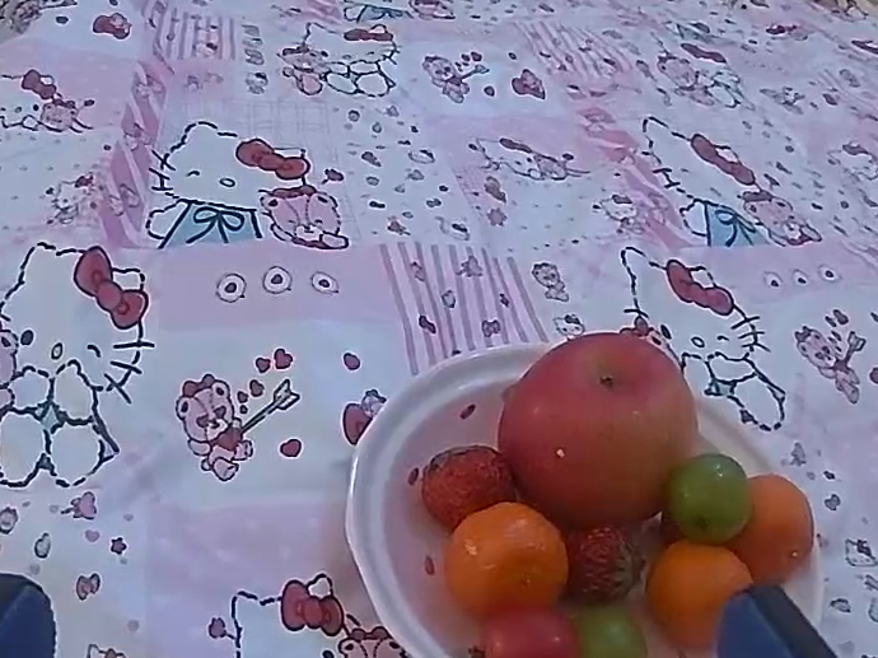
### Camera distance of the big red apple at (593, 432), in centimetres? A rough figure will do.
28

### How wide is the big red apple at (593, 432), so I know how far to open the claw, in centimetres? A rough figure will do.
8

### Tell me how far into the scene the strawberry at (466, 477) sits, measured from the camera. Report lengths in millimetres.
295

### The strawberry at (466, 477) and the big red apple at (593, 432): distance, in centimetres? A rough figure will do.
5

